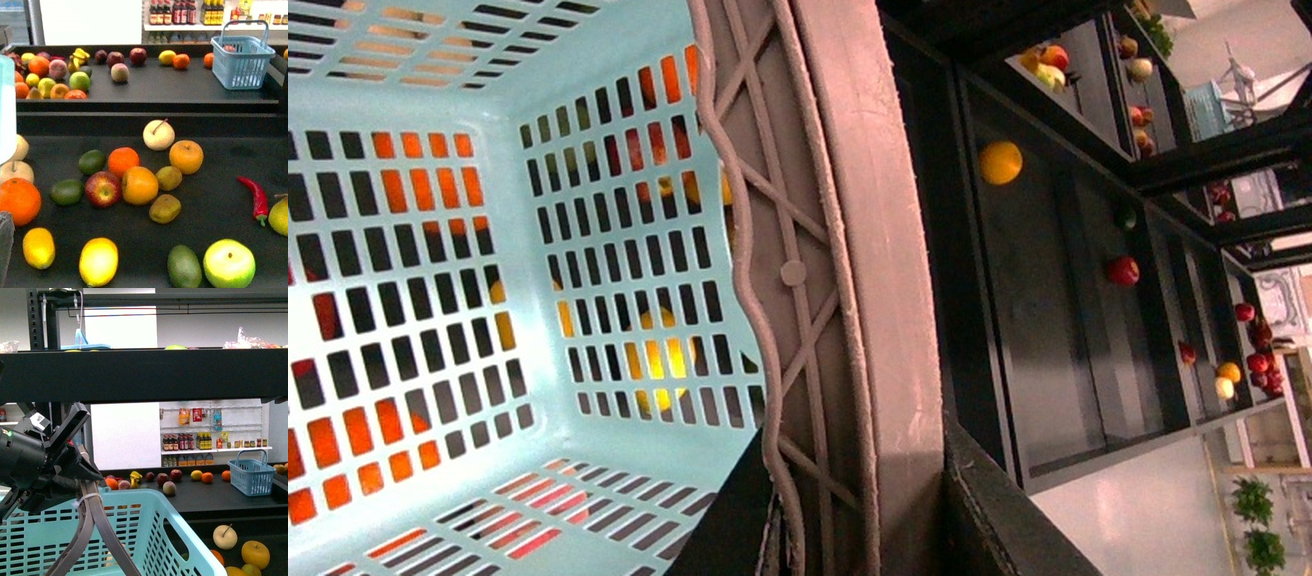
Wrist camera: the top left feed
1. Please check if the lemon located at 99,262's width goes beyond 0.03 m. Answer yes or no.
Yes.
2. Depth of the lemon located at 99,262 from the viewer in metres? A rough figure will do.
It's roughly 0.56 m from the lens.
3. I'm wondering whether the smaller yellow oval fruit located at 40,247 is less wide than 0.043 m. Answer yes or no.
No.
